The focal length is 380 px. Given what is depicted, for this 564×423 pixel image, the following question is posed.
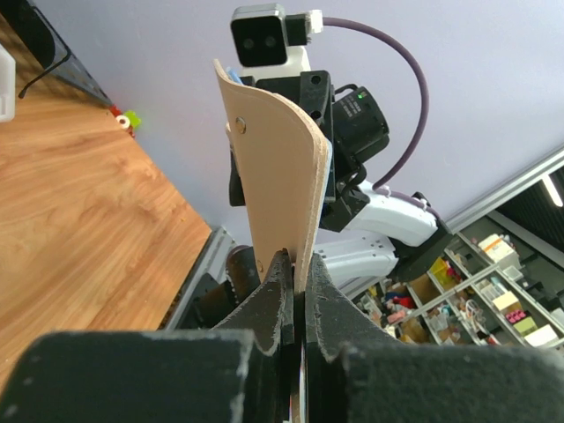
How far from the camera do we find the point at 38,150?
0.499m

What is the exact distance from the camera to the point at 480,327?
433.0 cm

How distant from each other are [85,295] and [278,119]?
383mm

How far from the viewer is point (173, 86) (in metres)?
0.776

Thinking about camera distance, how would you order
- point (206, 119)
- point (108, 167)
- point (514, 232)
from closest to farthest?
point (108, 167), point (206, 119), point (514, 232)

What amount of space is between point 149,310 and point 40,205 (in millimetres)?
176

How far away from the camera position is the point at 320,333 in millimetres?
74

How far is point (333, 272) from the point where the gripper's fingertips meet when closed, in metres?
0.430

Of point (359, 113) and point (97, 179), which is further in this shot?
point (97, 179)

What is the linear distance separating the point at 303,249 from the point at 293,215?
0.044 ft

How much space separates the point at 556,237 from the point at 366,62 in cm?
515.5

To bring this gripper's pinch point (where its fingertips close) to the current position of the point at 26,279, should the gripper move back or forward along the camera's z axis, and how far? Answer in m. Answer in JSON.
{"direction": "forward", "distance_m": 0.226}

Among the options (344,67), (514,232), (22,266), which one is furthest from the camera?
(514,232)

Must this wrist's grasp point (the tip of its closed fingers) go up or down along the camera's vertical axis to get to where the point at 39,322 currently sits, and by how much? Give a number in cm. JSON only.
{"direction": "down", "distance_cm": 8.3}

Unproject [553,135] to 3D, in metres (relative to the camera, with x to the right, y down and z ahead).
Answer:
(0.574, -0.161, 0.767)

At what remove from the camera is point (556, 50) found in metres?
0.714

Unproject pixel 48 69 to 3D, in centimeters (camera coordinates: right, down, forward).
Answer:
(-29.1, -17.8, 49.2)

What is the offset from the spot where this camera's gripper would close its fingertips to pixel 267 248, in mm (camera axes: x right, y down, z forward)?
(-13, -4, 8)

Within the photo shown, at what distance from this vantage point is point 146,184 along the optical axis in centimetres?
69.0

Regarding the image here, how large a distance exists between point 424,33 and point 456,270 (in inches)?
201.04

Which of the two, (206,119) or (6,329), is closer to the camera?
(6,329)

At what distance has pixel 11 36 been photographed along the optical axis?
50.5 centimetres

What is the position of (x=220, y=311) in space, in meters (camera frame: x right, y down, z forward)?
(-0.086, 0.142, 0.545)

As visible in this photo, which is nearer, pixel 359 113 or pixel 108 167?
pixel 359 113

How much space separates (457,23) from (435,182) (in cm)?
31.6

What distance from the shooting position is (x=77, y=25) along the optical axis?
2.450ft

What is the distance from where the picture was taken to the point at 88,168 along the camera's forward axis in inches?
22.46
